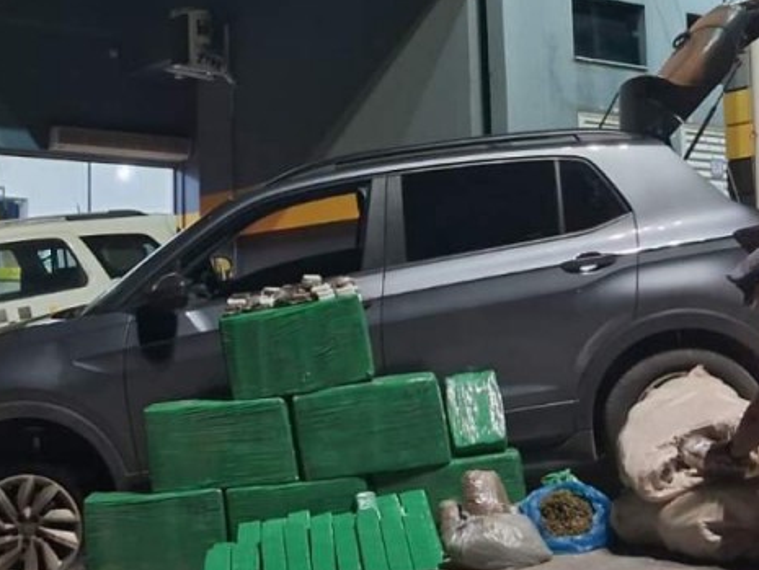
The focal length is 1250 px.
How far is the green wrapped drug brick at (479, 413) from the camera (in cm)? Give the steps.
Opposite edges: (470, 371), (480, 452)
Actual span ≈ 36.6 cm
Apparent span = √((480 - 470)² + (452 - 371)²) = 82 px
Depth = focal length × actual span / apparent span = 1250 × 36.6 / 82 = 557.9 cm
